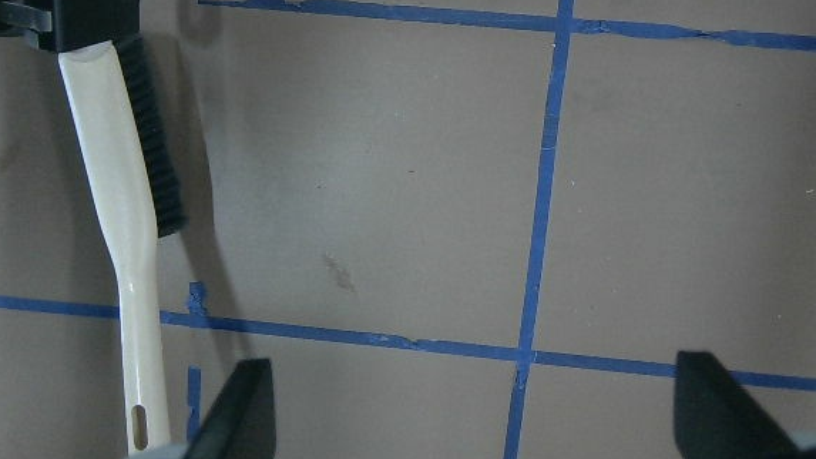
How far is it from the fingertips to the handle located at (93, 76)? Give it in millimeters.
341 mm from the fingertips.
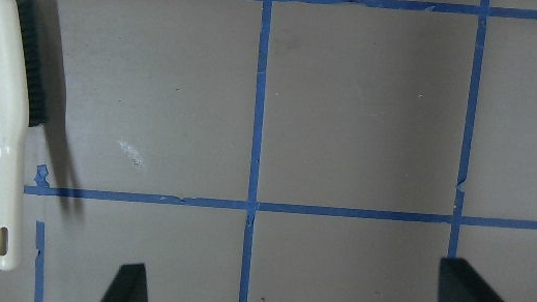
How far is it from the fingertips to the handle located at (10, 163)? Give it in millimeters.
424 mm from the fingertips.
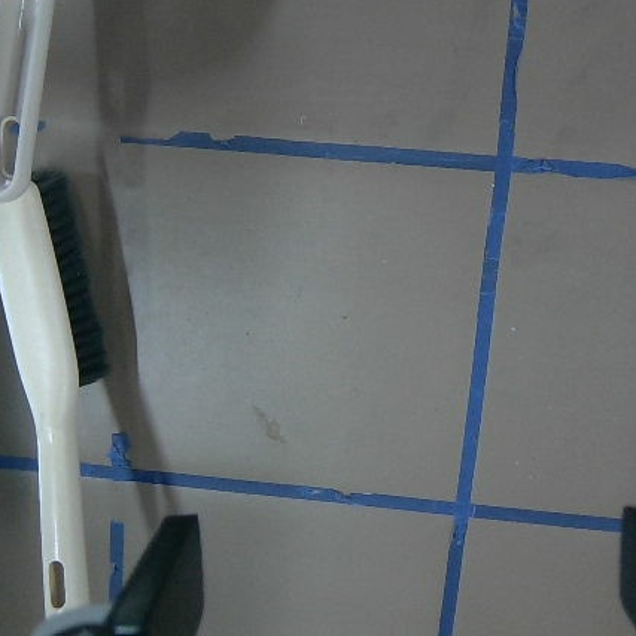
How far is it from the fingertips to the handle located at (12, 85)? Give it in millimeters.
341 mm from the fingertips.
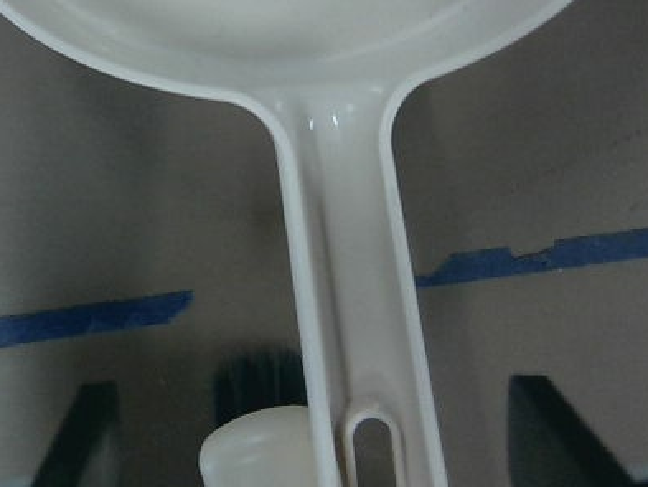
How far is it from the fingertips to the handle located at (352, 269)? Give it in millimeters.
46 mm from the fingertips.
